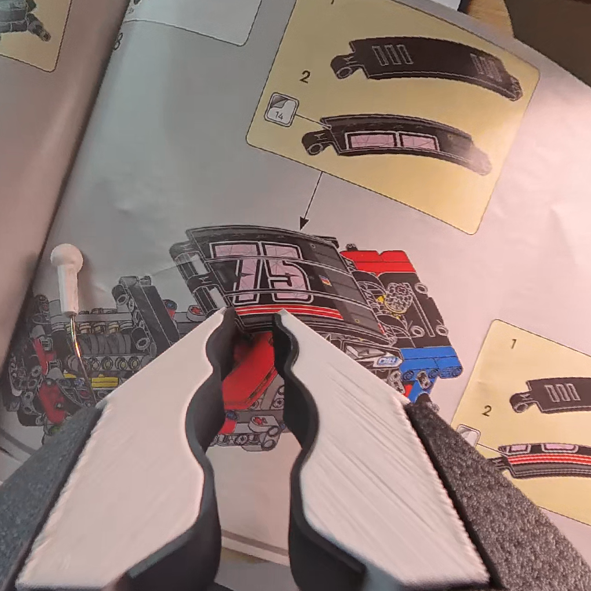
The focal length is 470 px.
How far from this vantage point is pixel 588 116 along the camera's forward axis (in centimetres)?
18.3

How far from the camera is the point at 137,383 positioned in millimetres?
96

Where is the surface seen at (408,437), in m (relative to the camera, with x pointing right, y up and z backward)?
(0.020, -0.027, -0.087)

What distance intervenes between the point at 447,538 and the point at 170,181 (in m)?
0.14

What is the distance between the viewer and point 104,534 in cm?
6.3

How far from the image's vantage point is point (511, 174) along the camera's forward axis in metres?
0.17

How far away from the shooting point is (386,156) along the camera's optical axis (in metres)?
0.16

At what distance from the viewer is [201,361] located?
0.11 meters

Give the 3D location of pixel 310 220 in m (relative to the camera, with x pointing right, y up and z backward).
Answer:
(0.003, 0.023, -0.157)

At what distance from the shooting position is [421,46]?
167 mm

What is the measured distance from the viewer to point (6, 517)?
64 mm

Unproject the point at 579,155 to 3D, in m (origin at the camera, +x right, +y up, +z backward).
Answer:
(0.097, 0.046, -0.182)

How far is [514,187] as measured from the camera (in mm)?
174
